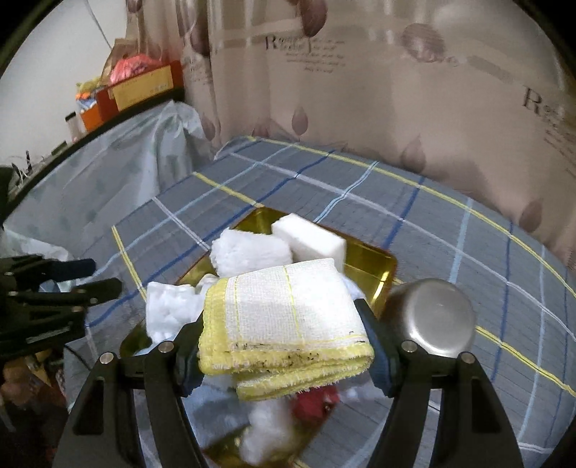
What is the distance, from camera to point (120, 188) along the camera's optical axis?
638 mm

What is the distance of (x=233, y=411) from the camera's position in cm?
13.1

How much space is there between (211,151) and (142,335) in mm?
595

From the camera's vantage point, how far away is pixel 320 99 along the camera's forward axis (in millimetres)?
404

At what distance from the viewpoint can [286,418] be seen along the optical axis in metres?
0.121

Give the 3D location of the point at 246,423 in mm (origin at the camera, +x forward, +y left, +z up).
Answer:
(126, 31, -136)

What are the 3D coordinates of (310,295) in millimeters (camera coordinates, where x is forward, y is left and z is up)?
(101, -11, -24)

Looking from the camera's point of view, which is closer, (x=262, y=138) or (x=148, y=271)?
(x=148, y=271)

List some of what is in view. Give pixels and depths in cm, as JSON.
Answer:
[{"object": "gold tin tray", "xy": [371, 259], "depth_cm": 22.0}, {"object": "steel bowl", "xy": [432, 317], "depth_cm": 16.0}]

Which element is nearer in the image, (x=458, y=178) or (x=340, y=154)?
(x=458, y=178)

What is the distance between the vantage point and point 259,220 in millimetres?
273

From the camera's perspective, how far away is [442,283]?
0.181m

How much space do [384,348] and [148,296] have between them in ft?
0.623

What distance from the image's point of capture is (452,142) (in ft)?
0.911

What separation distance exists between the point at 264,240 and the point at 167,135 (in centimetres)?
76.9

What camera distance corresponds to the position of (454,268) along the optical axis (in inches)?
9.30

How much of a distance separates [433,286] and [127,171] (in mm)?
916

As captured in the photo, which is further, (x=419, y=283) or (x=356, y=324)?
(x=419, y=283)
